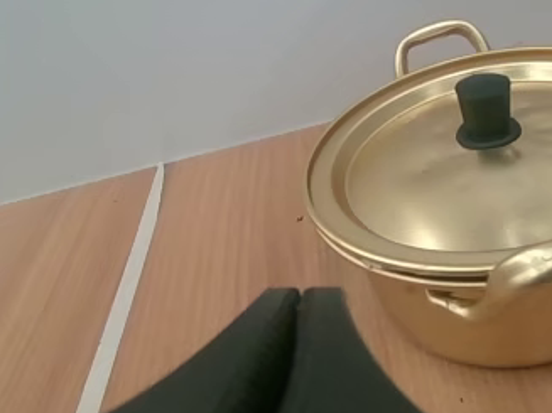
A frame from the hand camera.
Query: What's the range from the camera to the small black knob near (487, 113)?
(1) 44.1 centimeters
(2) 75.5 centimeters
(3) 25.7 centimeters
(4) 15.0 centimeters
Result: 3
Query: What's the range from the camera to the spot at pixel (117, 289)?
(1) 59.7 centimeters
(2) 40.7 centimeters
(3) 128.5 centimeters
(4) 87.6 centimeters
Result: 2
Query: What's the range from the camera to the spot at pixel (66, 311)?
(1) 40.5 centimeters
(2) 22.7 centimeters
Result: 1
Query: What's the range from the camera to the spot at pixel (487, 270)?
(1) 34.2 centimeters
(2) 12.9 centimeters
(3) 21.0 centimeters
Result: 3
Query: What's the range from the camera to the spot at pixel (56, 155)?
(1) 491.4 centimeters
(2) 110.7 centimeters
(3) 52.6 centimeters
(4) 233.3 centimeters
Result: 3
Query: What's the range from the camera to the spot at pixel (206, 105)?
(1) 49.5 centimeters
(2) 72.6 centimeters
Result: 1
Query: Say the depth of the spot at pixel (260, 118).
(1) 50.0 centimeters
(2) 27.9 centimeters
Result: 1
